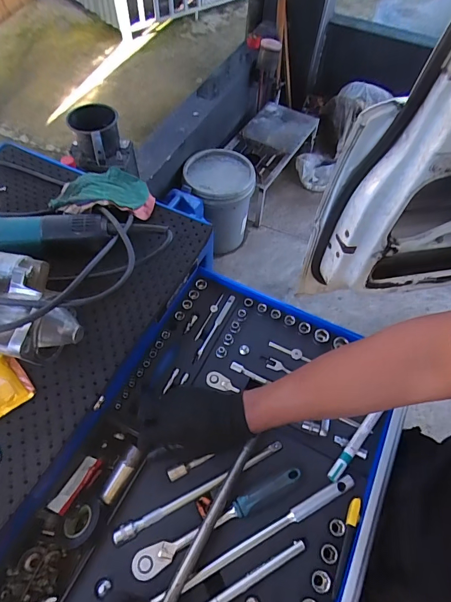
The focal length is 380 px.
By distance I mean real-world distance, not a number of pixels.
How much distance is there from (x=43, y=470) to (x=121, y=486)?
0.108 metres

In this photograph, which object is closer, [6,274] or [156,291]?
[6,274]

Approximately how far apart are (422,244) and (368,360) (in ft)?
1.279

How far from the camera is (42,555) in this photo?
49.3 centimetres

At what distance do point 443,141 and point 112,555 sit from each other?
671mm

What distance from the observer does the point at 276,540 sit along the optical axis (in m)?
0.492

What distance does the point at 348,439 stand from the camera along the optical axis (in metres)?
0.559

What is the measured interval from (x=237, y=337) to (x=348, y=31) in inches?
98.93

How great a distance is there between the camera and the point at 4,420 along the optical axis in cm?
48.2

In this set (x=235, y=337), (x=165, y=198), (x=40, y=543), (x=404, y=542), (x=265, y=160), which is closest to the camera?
(x=404, y=542)

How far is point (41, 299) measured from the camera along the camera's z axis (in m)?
0.470

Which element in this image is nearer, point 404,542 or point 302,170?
point 404,542

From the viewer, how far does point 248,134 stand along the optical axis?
1849 millimetres

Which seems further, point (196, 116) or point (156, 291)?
point (196, 116)

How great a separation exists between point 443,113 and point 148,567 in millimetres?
666

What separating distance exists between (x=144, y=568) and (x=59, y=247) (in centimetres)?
45.5

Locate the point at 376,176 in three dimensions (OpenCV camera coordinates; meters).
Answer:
(0.234, -0.192, 0.593)

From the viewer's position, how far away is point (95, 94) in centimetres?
231.7

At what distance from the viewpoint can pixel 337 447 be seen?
553 millimetres

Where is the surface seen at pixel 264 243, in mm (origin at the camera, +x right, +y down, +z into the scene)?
(192, -279, 1869)

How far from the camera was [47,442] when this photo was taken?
473mm

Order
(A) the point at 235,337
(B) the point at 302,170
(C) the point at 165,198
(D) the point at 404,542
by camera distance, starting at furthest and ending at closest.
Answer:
1. (B) the point at 302,170
2. (C) the point at 165,198
3. (A) the point at 235,337
4. (D) the point at 404,542

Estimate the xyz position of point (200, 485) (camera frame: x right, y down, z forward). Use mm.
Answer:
(-33, 251, 523)
